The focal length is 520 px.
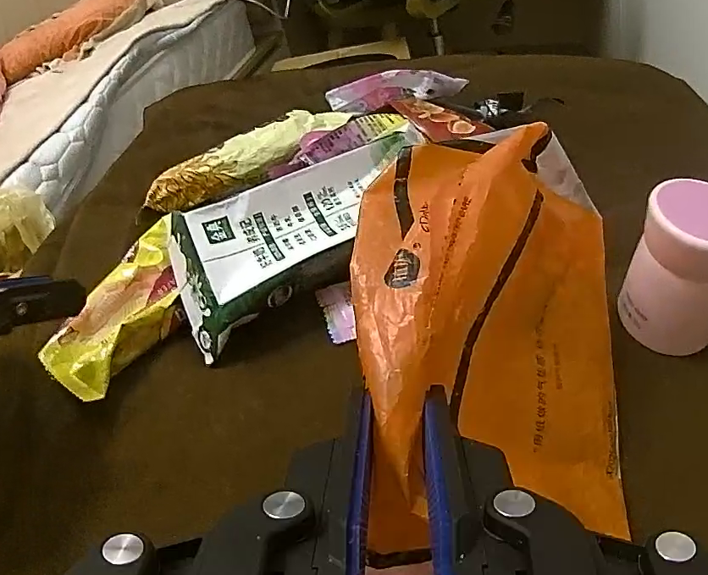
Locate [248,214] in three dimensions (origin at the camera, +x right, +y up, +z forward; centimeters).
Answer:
(-5.5, 3.8, 26.9)

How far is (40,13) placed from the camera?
1262 millimetres

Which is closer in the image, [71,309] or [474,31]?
[71,309]

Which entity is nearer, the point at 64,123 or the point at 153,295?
the point at 153,295

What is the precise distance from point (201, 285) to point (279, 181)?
7.4 centimetres

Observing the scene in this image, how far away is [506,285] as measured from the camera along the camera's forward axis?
128 millimetres

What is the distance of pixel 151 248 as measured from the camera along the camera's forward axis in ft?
0.93

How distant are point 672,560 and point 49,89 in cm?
108.6

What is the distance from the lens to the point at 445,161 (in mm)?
143

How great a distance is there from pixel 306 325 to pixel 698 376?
189mm

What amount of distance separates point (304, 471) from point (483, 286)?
62 millimetres

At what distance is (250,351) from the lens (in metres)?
0.25

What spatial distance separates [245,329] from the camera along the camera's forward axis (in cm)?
26.1

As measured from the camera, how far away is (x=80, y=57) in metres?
0.96

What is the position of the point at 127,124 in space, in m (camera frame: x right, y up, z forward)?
(-0.361, 0.252, 0.745)

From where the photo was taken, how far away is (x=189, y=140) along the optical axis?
433mm

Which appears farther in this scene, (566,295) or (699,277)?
(699,277)

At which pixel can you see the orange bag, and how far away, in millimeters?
[480, 298], 123 millimeters
